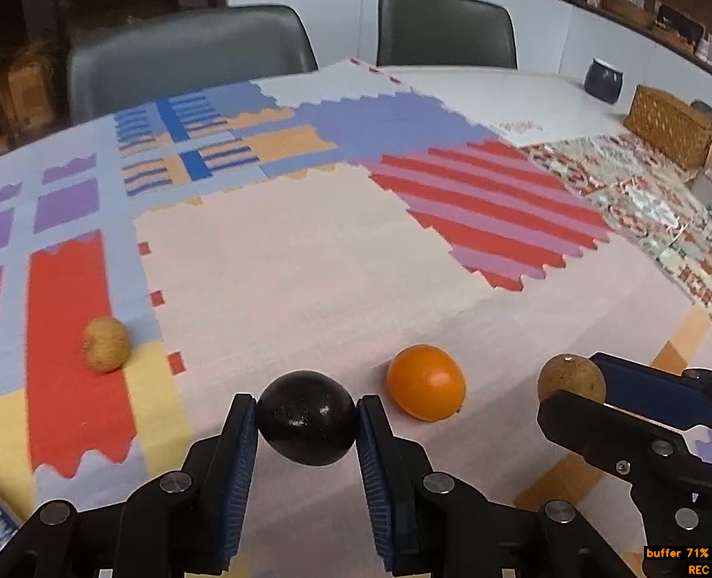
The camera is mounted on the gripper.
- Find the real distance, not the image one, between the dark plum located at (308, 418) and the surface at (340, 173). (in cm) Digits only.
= 26
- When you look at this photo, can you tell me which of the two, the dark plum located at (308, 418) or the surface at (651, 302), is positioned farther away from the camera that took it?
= surface at (651, 302)
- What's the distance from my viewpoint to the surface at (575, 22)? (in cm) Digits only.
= 141
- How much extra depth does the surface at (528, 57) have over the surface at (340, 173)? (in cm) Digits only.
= 109
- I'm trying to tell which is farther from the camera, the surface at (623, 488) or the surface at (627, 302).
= surface at (627, 302)
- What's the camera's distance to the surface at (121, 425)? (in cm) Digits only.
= 16
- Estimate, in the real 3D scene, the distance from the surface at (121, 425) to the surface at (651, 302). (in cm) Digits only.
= 37
